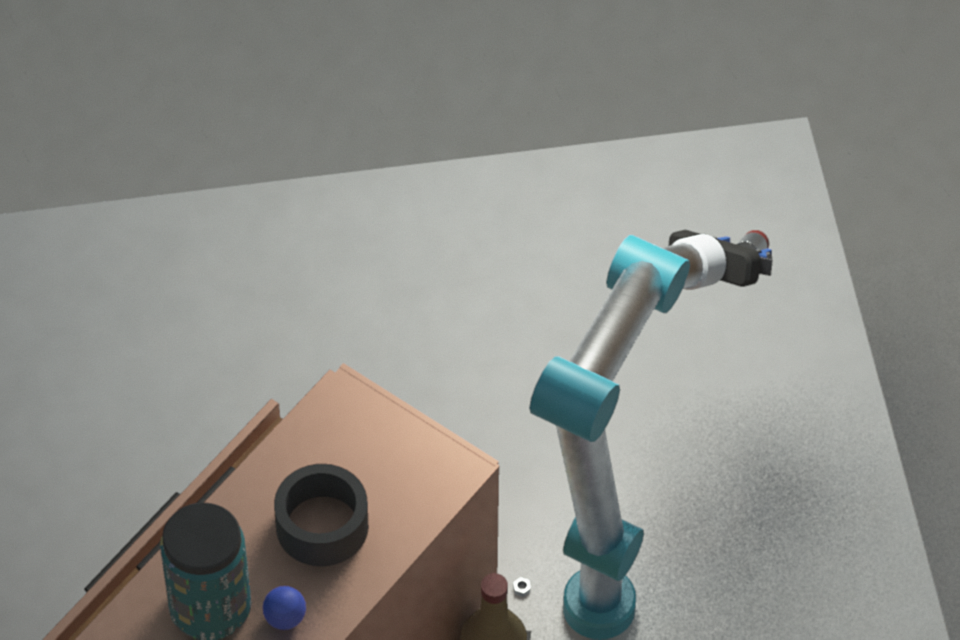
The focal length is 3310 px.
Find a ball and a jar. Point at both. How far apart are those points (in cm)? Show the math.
Ball: at (284, 607), depth ≈ 347.4 cm
Jar: at (205, 571), depth ≈ 338.5 cm
Offset in the image plane ≈ 8.8 cm
Depth offset = 347.4 - 338.5 = 8.9 cm
Straight-line distance = √(offset in the image plane² + depth offset²) = √(8.8² + 8.9²) = 12.5 cm
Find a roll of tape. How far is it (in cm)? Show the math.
Pixel: (314, 487)
Edges: (319, 464), (323, 565)
Apparent span = √((323 - 319)² + (565 - 464)²) = 101 px
Actual span ≈ 11.0 cm
Distance = focal length × actual span / apparent span = 3310 × 11.0 / 101 = 360.5 cm
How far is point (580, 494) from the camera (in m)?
3.692
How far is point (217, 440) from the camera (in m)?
4.164
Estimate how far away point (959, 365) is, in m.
5.301
